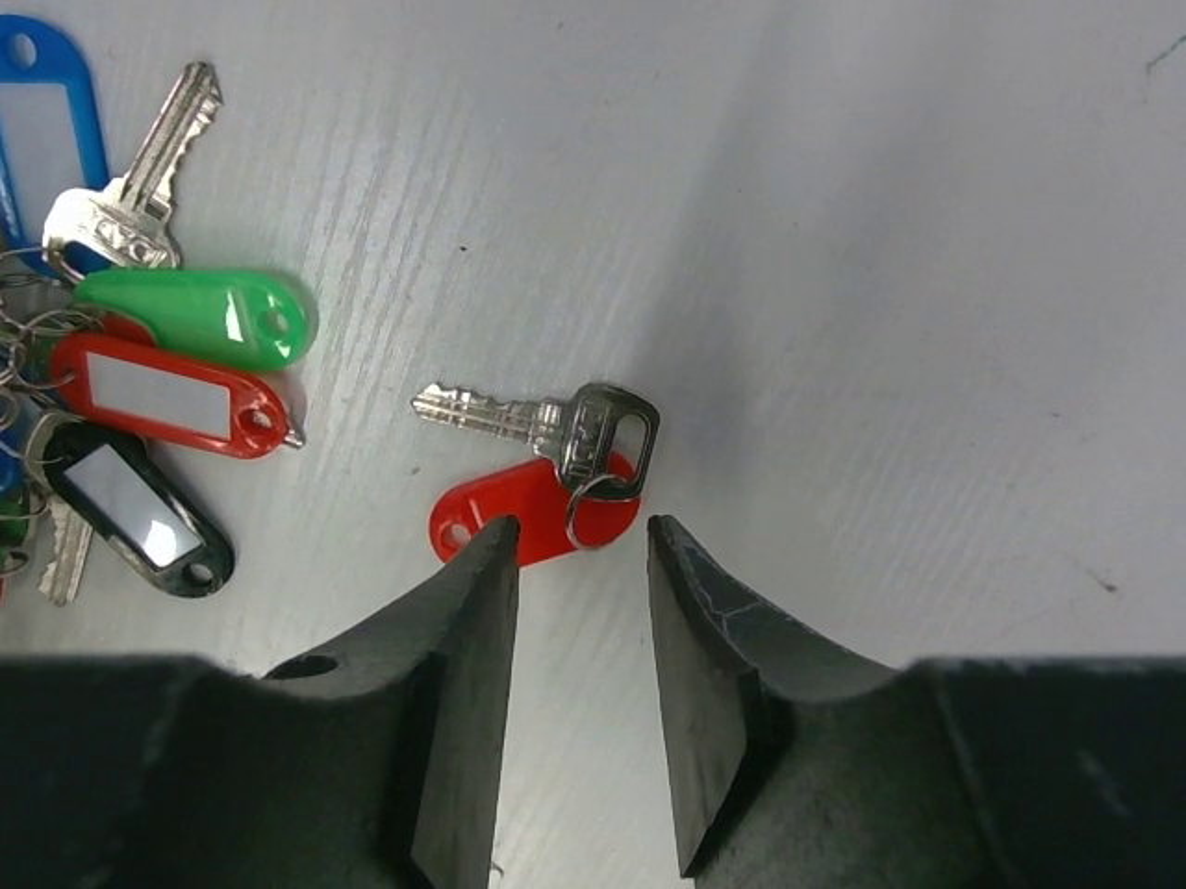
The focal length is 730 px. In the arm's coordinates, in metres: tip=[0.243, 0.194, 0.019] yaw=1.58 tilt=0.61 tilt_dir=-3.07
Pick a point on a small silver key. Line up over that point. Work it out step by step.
Small silver key: pixel (575, 430)
Spot straight below the gripper: (586, 513)
Gap right in the picture ~ -0.003 m
Gap up in the picture ~ 0.018 m
Picture right, in the arm's axes = (cos(yaw), sin(yaw)) = (cos(1.58), sin(1.58)) = (-0.009, 1.000)
Picture up, in the arm's axes = (-sin(yaw), cos(yaw)) = (-1.000, -0.009)
Move = gap right * picture right + gap up * picture up = -0.003 * (-0.009, 1.000) + 0.018 * (-1.000, -0.009) = (-0.018, -0.003) m
Target = tip + move = (0.243, 0.194) + (-0.018, -0.003) = (0.225, 0.191) m
Length of the move = sqrt((-0.018)**2 + (-0.003)**2) = 0.018 m
Lined up already (within 0.02 m)? 0.018 < 0.02, so yes
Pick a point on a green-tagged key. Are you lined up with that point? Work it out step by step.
Green-tagged key: pixel (232, 319)
Spot straight below the gripper: (586, 513)
Gap right in the picture ~ -0.074 m
Gap up in the picture ~ 0.042 m
Picture right, in the arm's axes = (cos(yaw), sin(yaw)) = (cos(1.58), sin(1.58)) = (-0.009, 1.000)
Picture up, in the arm's axes = (-sin(yaw), cos(yaw)) = (-1.000, -0.009)
Move = gap right * picture right + gap up * picture up = -0.074 * (-0.009, 1.000) + 0.042 * (-1.000, -0.009) = (-0.041, -0.074) m
Target = tip + move = (0.243, 0.194) + (-0.041, -0.074) = (0.202, 0.120) m
Length of the move = sqrt((-0.041)**2 + (-0.074)**2) = 0.085 m
Lined up (within 0.02 m)? 0.085 >= 0.02, so no
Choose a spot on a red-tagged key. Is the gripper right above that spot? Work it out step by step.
Red-tagged key: pixel (141, 389)
Spot straight below the gripper: (586, 513)
Gap right in the picture ~ -0.094 m
Gap up in the picture ~ 0.028 m
Picture right, in the arm's axes = (cos(yaw), sin(yaw)) = (cos(1.58), sin(1.58)) = (-0.009, 1.000)
Picture up, in the arm's axes = (-sin(yaw), cos(yaw)) = (-1.000, -0.009)
Move = gap right * picture right + gap up * picture up = -0.094 * (-0.009, 1.000) + 0.028 * (-1.000, -0.009) = (-0.027, -0.094) m
Target = tip + move = (0.243, 0.194) + (-0.027, -0.094) = (0.216, 0.100) m
Length of the move = sqrt((-0.027)**2 + (-0.094)**2) = 0.098 m
Lined up (within 0.02 m)? 0.098 >= 0.02, so no
